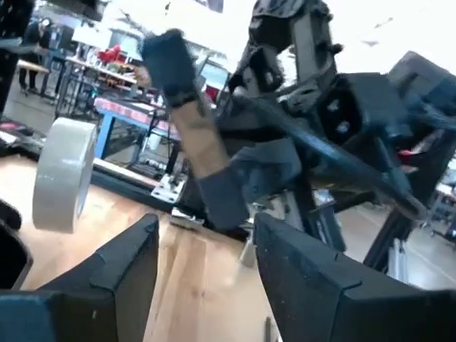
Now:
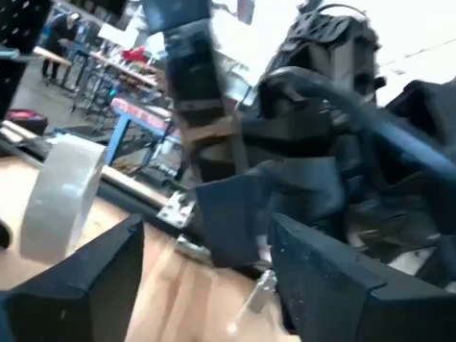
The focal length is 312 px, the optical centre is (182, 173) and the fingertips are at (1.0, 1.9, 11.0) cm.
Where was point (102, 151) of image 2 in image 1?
[94, 129]
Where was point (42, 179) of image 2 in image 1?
[46, 155]
